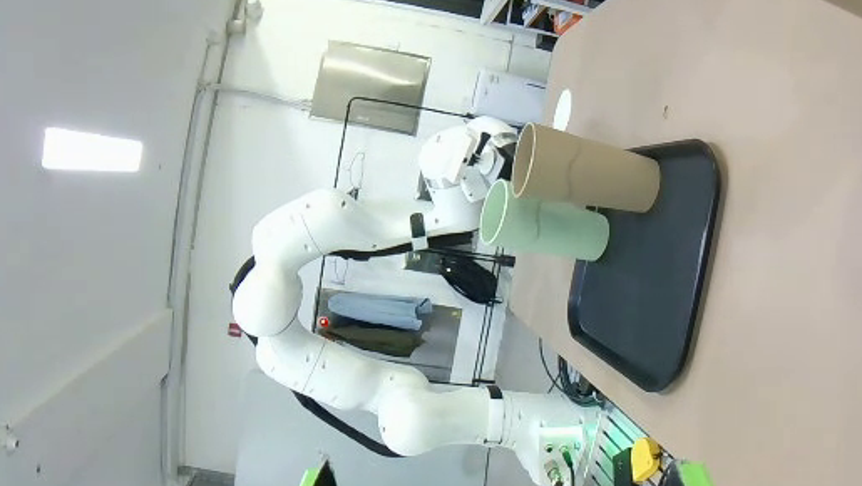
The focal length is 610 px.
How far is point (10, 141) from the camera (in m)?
1.846
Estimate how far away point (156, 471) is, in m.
3.925
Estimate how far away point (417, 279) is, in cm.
445.3
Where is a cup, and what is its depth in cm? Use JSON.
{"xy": [524, 225], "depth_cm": 76.1}
